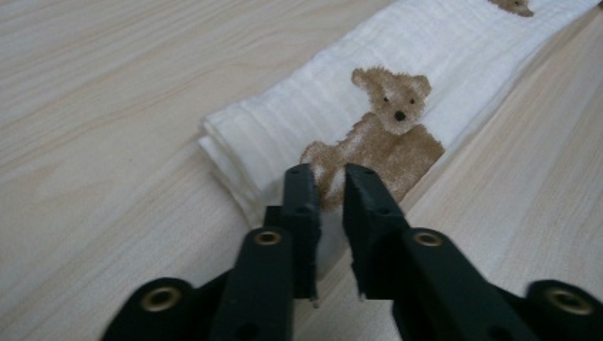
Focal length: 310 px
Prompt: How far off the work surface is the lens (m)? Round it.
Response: 0.12

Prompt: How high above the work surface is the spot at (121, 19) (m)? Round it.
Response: 0.00

